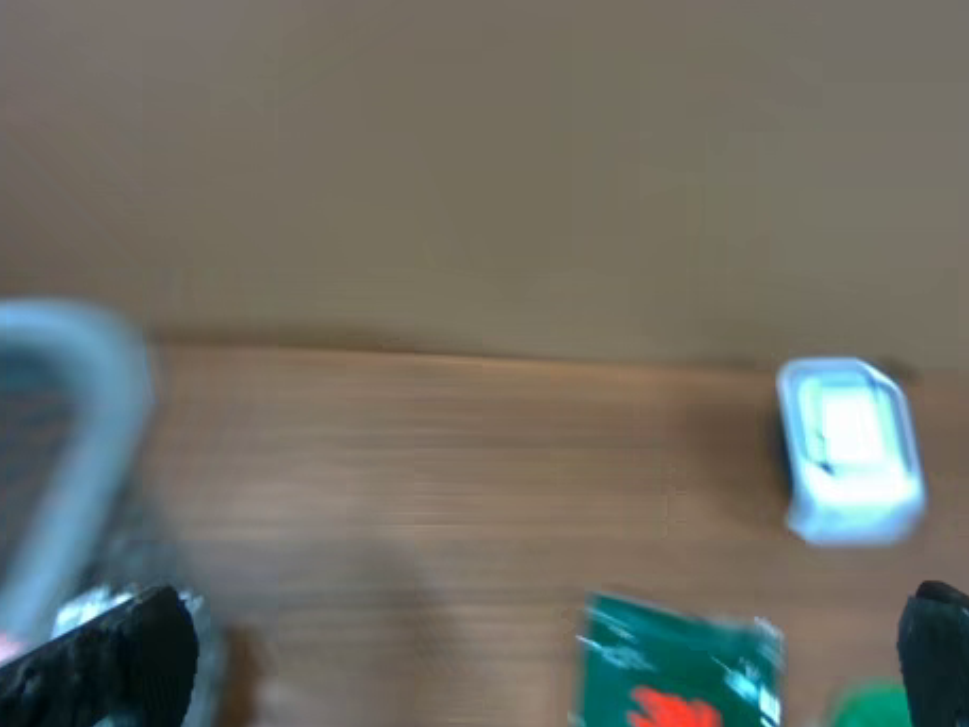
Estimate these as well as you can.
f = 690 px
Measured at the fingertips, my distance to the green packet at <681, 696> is 16.7 in.
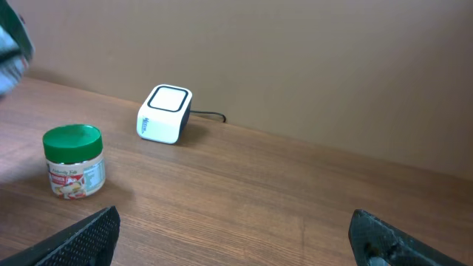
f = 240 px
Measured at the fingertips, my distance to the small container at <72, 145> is 11.2 in.
